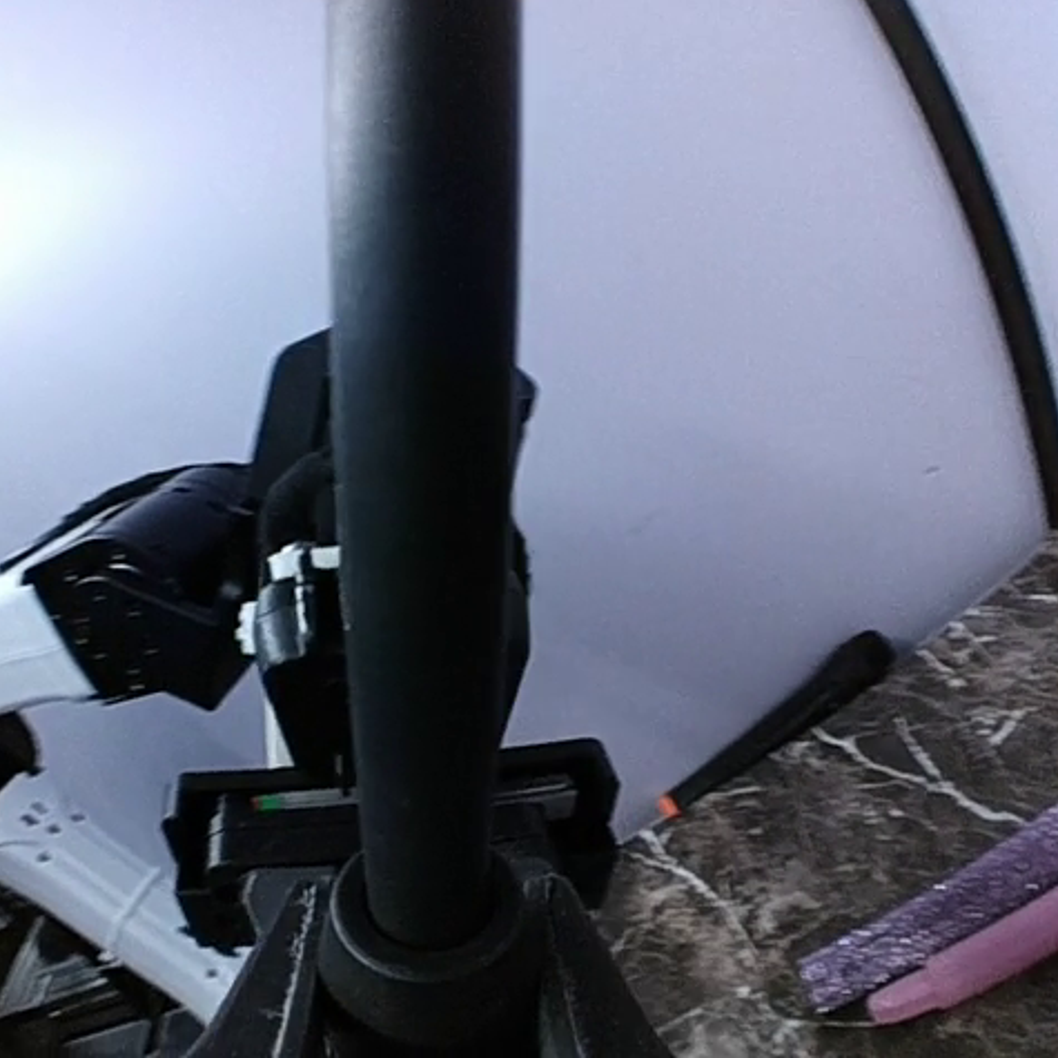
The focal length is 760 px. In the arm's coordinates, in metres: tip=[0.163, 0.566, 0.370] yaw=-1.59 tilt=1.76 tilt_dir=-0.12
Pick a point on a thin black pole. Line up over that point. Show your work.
Thin black pole: at (424, 123)
Spot straight below the gripper: below the picture
Gap right in the picture ≈ 0.039 m
Gap up in the picture ≈ -0.035 m (measured parallel to the ground, though from here the point appears above the landing spot)
Picture right, in the arm's axes = (cos(yaw), sin(yaw)) = (cos(-1.59), sin(-1.59)) = (-0.019, -1.000)
Picture up, in the arm's axes = (-sin(yaw), cos(yaw)) = (1.000, -0.019)
Move = gap right * picture right + gap up * picture up = 0.039 * (-0.019, -1.000) + (-0.035) * (1.000, -0.019) = (-0.036, -0.038) m
Target = tip + move = (0.163, 0.566) + (-0.036, -0.038) = (0.127, 0.528) m
Distance to move = sqrt((-0.036)^2 + (-0.038)^2) = 0.052 m
Lined up before the move (within 0.02 m)? 0.052 >= 0.02, so no
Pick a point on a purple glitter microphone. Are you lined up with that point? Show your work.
Purple glitter microphone: at (898, 956)
Spot straight below the gripper: below the picture
Gap right in the picture ≈ 0.120 m
Gap up in the picture ≈ 0.171 m
Picture right, in the arm's axes = (cos(yaw), sin(yaw)) = (cos(-1.59), sin(-1.59)) = (-0.019, -1.000)
Picture up, in the arm's axes = (-sin(yaw), cos(yaw)) = (1.000, -0.019)
Move = gap right * picture right + gap up * picture up = 0.120 * (-0.019, -1.000) + 0.171 * (1.000, -0.019) = (0.169, -0.123) m
Target = tip + move = (0.163, 0.566) + (0.169, -0.123) = (0.332, 0.443) m
Distance to move = sqrt(0.169^2 + (-0.123)^2) = 0.209 m
Lined up (within 0.02 m)? 0.209 >= 0.02, so no
